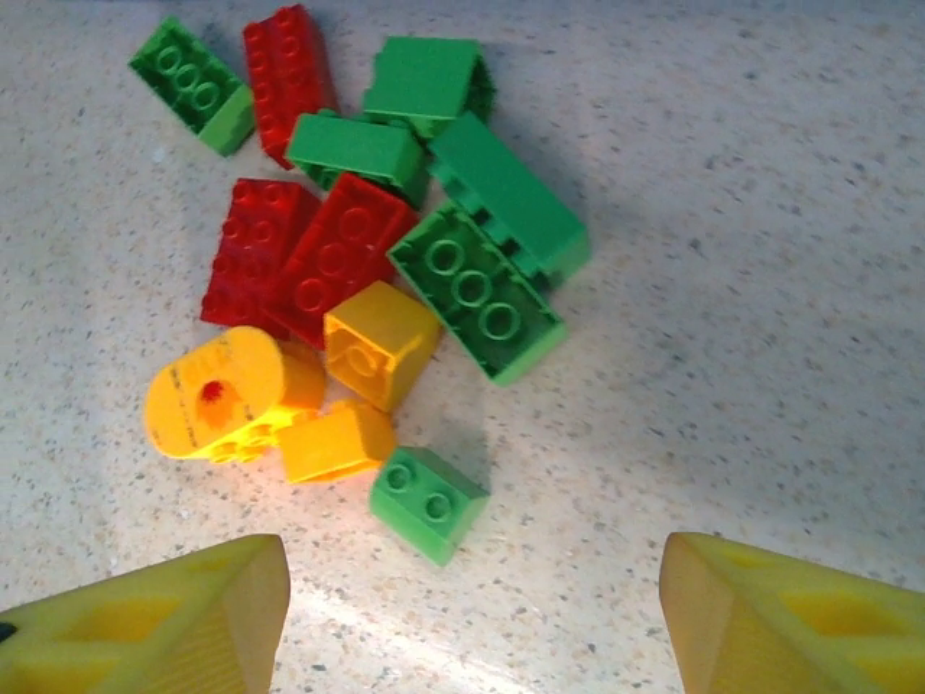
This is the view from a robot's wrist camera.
1. Suppose the green brick at (483, 300) stays put and the green lego at (194, 83) gets nudged toward it. Seen from the camera, does the green lego at (194, 83) slide left or right?
right
2. Consider two statements: the green brick at (483, 300) is to the right of the red lego at (284, 44), and the green brick at (483, 300) is to the left of the red lego at (284, 44). Which statement fails, the first claim or the second claim?
the second claim
3. In a right-to-left scan of the image, is the red lego at (284, 44) met before or after the midpoint?
after
4. If this image were displayed mirrored, would the green lego at (194, 83) show up on the left or right half?
right
5. A scan reads the image's pixels row by row starting from the top. Which does it reach first, the green brick at (483, 300) or the green lego at (194, 83)?
the green lego
